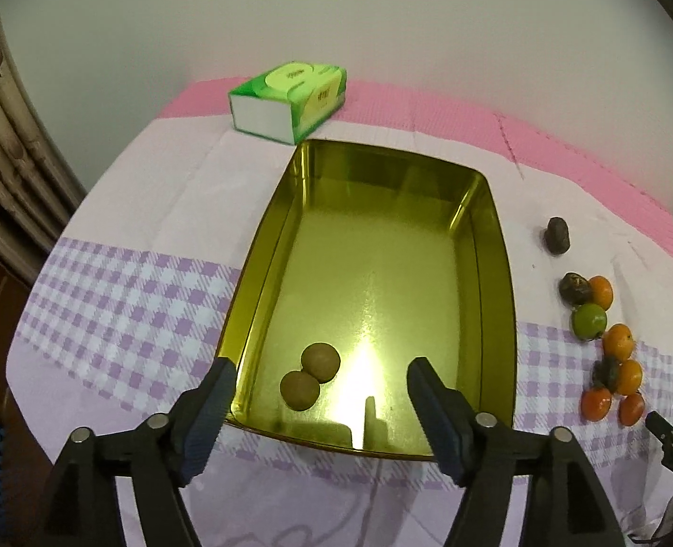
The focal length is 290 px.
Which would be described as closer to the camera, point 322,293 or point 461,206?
point 322,293

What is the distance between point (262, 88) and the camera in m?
0.276

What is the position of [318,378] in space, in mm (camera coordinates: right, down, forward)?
(-11, 66, 175)

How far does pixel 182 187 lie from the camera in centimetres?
27.4

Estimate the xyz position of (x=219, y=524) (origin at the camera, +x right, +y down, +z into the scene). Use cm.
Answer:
(-7.5, 16.6, 12.8)

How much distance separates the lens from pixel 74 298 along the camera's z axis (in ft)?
0.665

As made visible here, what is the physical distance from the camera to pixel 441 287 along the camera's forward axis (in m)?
0.225

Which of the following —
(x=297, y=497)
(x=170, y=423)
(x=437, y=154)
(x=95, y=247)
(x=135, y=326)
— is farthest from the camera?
(x=437, y=154)

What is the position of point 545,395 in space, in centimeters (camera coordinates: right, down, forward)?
(17.3, 9.7, 18.0)

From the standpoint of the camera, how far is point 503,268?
195 millimetres

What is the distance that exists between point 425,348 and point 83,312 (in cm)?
30.1

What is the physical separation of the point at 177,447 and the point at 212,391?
0.025m

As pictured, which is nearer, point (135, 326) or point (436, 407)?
point (436, 407)

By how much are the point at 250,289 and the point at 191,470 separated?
0.132 metres

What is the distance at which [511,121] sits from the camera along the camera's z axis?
15.51 inches

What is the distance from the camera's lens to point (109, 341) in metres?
0.186

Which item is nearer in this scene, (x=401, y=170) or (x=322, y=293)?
(x=322, y=293)

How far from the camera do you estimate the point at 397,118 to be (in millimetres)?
359

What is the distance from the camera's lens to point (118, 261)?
225 mm

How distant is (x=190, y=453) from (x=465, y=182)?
282mm

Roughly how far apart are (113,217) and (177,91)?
381 mm

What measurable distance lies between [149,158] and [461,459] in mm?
424

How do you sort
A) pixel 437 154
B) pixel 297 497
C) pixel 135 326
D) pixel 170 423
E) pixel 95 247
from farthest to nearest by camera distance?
pixel 437 154
pixel 95 247
pixel 135 326
pixel 297 497
pixel 170 423
